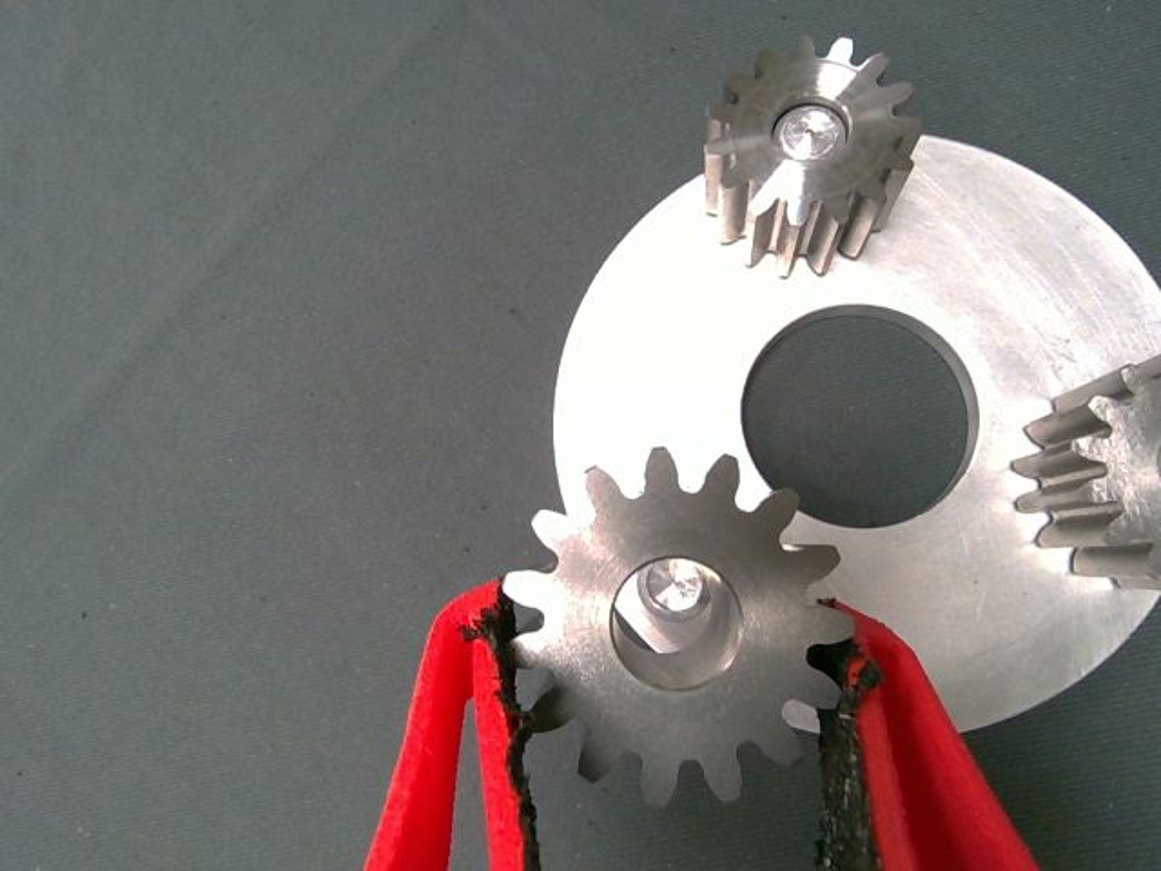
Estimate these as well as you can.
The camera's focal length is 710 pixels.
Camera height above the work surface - 16.6 cm
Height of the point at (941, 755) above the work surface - 8.7 cm
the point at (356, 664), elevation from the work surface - 0.0 cm
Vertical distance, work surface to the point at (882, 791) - 8.9 cm
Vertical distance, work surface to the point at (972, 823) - 9.2 cm
